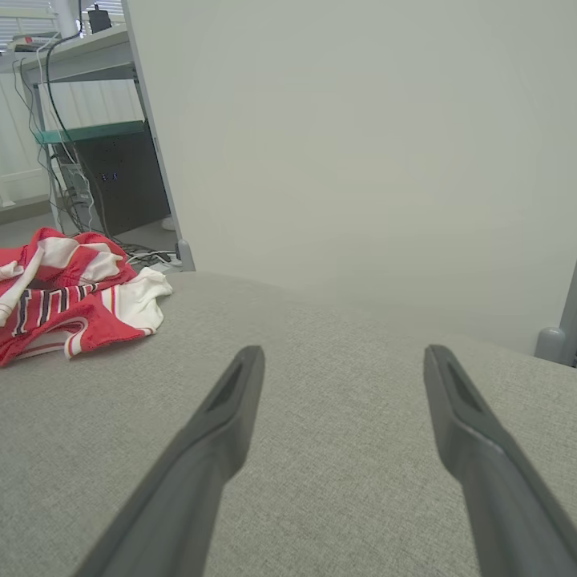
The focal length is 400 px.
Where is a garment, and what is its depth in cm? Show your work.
Pixel: (42, 297)
Edge pixels: (18, 247), (48, 351)
Size in pixels = sqrt((48 - 18)^2 + (351 - 247)^2) = 108 px
Real size: about 10.6 cm
Distance = focal length * real size / size in pixels = 400 * 10.6 / 108 = 39.3 cm
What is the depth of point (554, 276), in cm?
59.5
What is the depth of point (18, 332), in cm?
36.8
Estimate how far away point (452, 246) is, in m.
0.67
